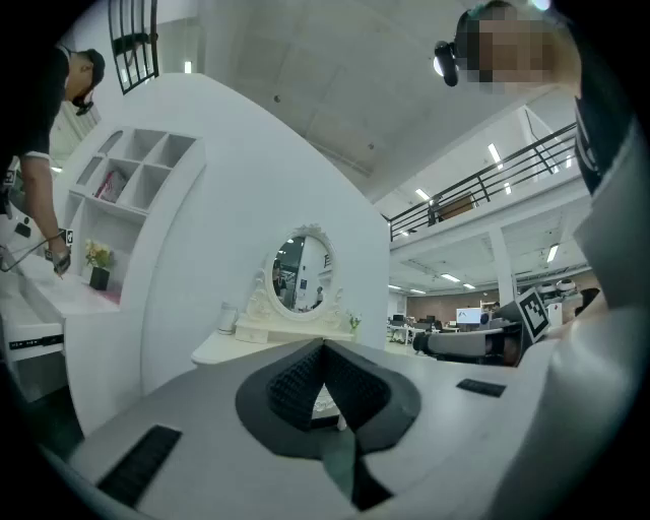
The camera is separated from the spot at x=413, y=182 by 4.41 meters.
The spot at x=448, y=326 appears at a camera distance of 6.10 meters.
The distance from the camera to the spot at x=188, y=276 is 0.77 meters.
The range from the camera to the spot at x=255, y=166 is 1.13 meters.
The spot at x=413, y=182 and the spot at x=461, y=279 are 4.73 meters apart.
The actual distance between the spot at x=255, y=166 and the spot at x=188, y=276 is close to 1.02 meters.
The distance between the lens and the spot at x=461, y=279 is 5.40 meters.
